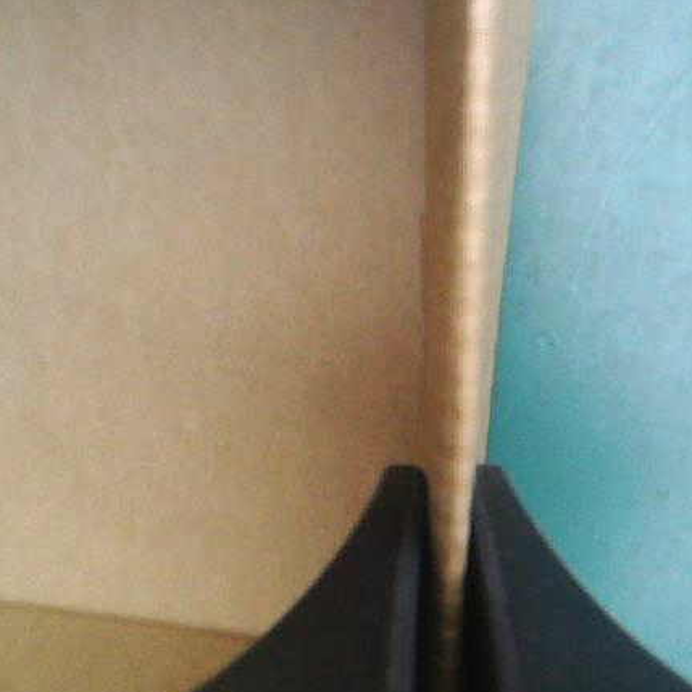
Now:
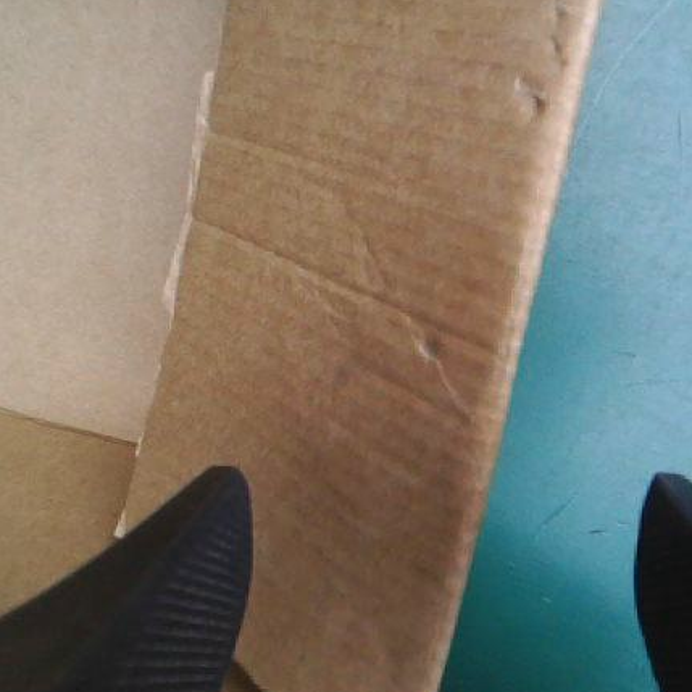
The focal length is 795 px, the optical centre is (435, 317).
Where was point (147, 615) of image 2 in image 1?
on the gripper
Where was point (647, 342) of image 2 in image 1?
[680, 479]
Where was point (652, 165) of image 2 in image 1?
[668, 272]
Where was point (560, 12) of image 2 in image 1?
moved
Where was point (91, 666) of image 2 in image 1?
on the gripper
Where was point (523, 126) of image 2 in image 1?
moved
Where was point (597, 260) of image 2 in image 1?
[613, 383]
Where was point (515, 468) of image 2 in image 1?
hidden
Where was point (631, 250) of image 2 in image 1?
[652, 371]
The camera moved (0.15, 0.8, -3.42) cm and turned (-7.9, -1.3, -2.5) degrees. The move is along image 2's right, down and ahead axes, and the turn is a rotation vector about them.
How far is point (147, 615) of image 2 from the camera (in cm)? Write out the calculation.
In image 1: it moves with the camera, so can't triangulate
Depth by eye ≈ 8.4 cm
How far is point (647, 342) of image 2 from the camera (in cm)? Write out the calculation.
In image 1: (680, 479)
Lens distortion: small
With the camera's turn undone = (680, 479) rotated by (7.9, 1.3, 2.5) degrees = (690, 379)
Shift in x = 690 − 647 = 43 px
Pixels from centre = 690 − 435 = 255 px
Depth = (focal length × move right − pixels from centre × move ahead) ÷ shift = (795 × 0.15 − 255 × (-3.42)) ÷ 43 = (119.25 − (-872.1)) ÷ 43 = 991.35 ÷ 43 = 23.1 cm
